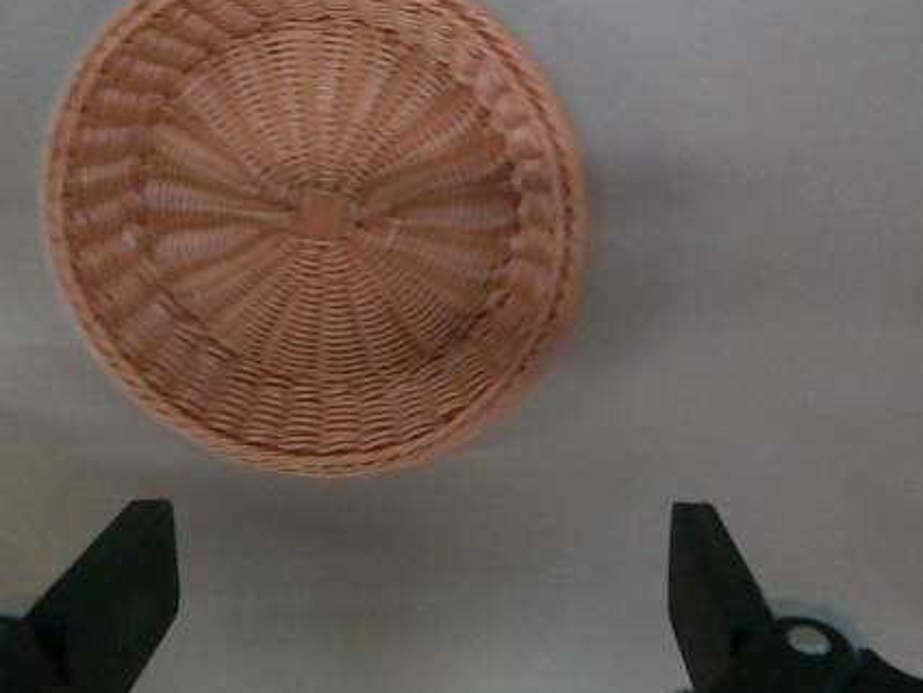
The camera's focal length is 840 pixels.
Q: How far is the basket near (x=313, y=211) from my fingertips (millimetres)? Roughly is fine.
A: The straight-line distance between the gripper tips and the basket near (x=313, y=211) is 348 millimetres.
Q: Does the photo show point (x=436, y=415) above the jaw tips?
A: Yes.
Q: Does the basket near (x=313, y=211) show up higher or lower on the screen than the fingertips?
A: The basket near (x=313, y=211) is higher in the shot.
